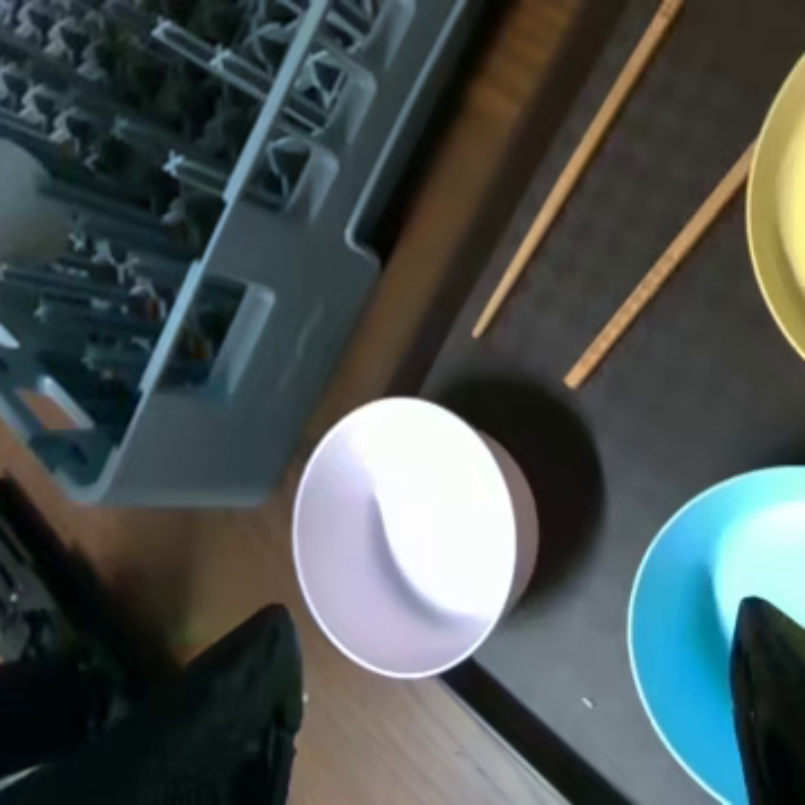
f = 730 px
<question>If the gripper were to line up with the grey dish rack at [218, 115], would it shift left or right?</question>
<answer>left</answer>
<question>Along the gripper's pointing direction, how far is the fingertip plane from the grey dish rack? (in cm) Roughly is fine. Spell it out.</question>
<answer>forty centimetres</answer>
